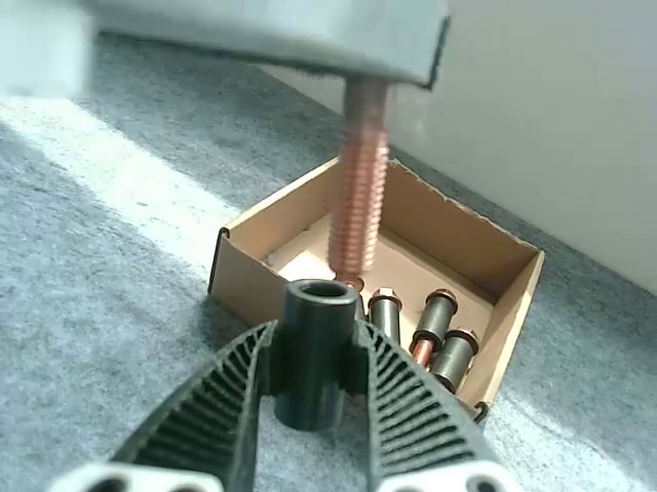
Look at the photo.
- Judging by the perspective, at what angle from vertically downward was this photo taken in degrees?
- about 52°
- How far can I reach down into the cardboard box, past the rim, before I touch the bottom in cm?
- about 5.0 centimeters
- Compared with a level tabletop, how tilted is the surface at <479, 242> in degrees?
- about 86°
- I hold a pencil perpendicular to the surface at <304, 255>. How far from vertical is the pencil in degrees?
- about 1°
